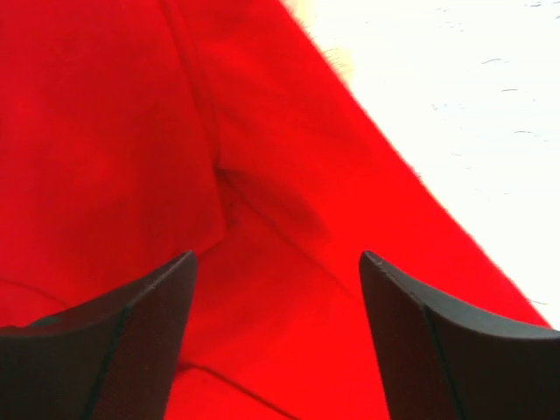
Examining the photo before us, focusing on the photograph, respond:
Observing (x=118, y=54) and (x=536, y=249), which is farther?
(x=536, y=249)

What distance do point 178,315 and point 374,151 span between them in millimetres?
132

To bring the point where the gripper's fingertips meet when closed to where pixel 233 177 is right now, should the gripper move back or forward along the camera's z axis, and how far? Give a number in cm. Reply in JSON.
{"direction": "forward", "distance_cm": 2.2}

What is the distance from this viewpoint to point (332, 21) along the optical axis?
172 mm

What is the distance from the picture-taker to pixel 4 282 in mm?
159

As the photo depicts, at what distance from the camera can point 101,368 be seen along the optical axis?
73mm

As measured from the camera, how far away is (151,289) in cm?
10.0

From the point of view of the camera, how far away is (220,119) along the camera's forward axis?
160 mm

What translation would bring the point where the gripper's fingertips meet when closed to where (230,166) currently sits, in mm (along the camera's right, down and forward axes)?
(-23, -42, 17)

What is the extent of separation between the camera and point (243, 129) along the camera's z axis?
0.164 m

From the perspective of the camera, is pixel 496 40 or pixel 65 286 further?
pixel 496 40

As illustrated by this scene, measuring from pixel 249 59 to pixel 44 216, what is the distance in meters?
0.117

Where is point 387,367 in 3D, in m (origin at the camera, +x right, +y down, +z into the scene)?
(0.036, 0.051, 0.114)

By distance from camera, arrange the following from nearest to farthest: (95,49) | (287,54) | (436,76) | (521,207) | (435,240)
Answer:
(95,49)
(287,54)
(436,76)
(435,240)
(521,207)

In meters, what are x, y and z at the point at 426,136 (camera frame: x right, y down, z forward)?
(0.088, -0.046, 0.205)

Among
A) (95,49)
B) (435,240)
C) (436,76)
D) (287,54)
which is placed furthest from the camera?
(435,240)

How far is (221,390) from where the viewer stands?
20.8 cm

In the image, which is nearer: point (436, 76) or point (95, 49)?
point (95, 49)

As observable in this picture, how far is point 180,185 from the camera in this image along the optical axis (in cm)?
16.7

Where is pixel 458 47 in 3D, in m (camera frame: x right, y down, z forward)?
(0.102, -0.095, 0.194)

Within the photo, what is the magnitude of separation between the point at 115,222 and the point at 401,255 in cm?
16.5

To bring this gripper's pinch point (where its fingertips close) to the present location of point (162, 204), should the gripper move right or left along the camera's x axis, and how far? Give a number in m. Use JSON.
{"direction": "left", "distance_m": 0.056}

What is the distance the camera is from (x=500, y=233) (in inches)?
9.57

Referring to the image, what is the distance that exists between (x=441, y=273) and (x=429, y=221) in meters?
0.041

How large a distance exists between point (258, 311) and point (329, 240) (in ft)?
0.193

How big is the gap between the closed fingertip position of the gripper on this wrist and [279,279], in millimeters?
53

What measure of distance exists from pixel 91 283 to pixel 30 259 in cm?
2.9
